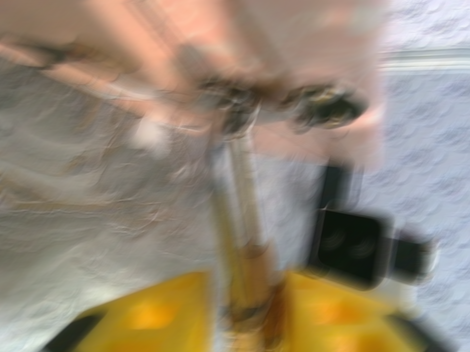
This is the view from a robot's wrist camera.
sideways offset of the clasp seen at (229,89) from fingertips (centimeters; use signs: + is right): -0.3
